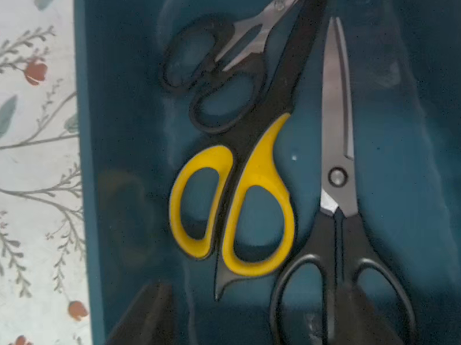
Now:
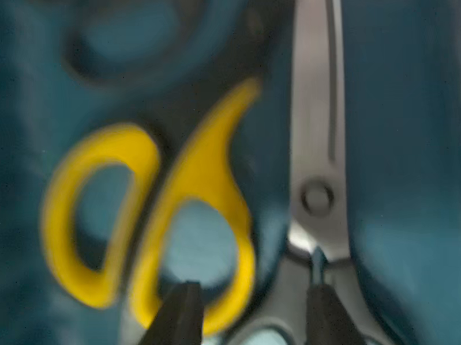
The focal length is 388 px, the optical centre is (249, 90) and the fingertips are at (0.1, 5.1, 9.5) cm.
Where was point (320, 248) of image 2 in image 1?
[340, 208]
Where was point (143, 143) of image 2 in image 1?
[223, 153]
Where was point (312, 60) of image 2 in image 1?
[332, 94]
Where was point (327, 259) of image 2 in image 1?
[345, 215]
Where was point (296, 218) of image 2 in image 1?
[325, 190]
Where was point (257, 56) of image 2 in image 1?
[289, 96]
